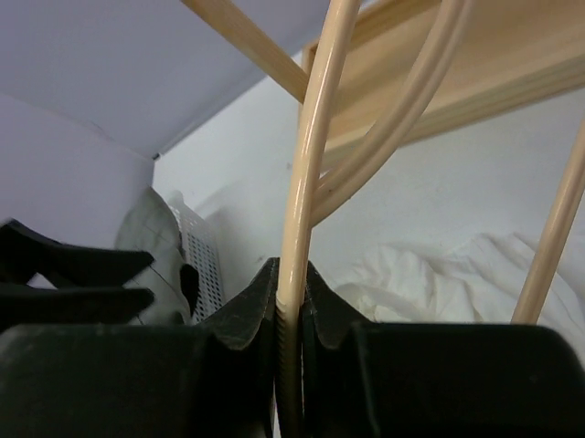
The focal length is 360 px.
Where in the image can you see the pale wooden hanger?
[315,155]

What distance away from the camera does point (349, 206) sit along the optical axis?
20.51 inches

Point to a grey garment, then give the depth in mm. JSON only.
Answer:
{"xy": [150, 243], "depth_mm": 555}

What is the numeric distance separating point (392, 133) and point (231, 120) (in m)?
0.76

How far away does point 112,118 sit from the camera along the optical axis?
919 mm

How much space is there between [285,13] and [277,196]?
36.8 centimetres

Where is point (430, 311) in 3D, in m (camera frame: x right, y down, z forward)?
(0.130, 0.087, 0.333)

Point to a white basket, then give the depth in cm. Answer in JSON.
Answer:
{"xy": [204, 251], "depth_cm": 64.5}

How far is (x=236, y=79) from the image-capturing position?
83.5 cm

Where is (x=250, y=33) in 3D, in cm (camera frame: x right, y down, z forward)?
(-5.3, -24.5, 47.5)

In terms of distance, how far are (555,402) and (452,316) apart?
1.056 ft

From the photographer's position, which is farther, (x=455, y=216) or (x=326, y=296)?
(x=455, y=216)

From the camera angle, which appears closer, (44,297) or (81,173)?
(44,297)

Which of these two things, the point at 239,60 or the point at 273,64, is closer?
the point at 273,64

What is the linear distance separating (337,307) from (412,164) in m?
0.42

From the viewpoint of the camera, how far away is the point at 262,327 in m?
0.08

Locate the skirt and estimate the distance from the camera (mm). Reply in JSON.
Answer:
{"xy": [429, 274], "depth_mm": 354}

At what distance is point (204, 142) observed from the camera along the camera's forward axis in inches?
34.37

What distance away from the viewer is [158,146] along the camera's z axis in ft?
3.40

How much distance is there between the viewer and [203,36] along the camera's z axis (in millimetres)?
728

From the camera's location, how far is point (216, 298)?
1.997 ft
